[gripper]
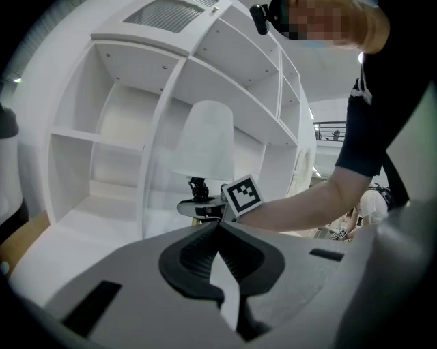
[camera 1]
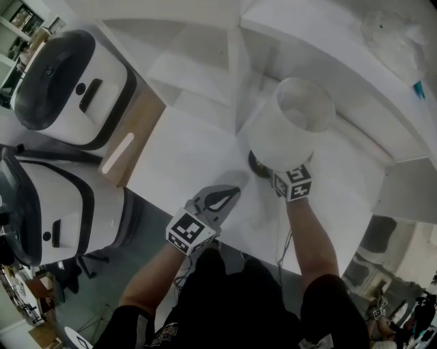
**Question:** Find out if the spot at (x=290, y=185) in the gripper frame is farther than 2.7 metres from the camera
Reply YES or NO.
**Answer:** NO

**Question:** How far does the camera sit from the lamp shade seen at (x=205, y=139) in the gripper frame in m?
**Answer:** 0.187 metres

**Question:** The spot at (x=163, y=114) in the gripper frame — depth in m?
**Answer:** 0.229 metres

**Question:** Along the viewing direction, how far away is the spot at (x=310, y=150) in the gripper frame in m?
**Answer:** 1.245 metres

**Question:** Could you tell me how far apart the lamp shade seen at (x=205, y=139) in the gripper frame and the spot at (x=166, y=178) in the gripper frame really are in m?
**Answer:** 0.339 metres

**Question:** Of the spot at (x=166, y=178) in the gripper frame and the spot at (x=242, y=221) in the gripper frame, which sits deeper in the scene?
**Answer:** the spot at (x=166, y=178) in the gripper frame

